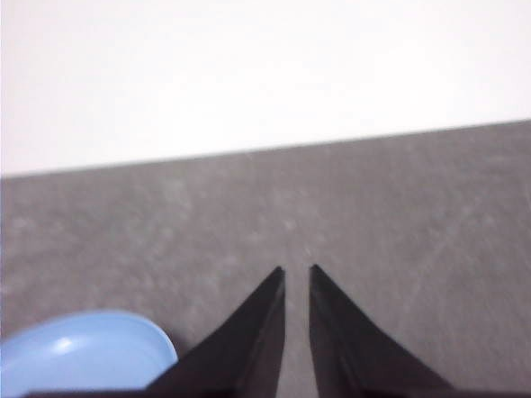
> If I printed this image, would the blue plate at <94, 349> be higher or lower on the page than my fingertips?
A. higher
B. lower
B. lower
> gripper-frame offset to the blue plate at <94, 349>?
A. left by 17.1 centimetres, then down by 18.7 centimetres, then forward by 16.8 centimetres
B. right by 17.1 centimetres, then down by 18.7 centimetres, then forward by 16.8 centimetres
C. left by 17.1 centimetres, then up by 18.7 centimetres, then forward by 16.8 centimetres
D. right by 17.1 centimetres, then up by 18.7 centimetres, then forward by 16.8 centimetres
A. left by 17.1 centimetres, then down by 18.7 centimetres, then forward by 16.8 centimetres
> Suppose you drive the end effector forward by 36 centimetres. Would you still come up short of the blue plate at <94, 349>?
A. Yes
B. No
B. No
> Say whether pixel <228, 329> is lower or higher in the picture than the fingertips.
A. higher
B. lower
B. lower
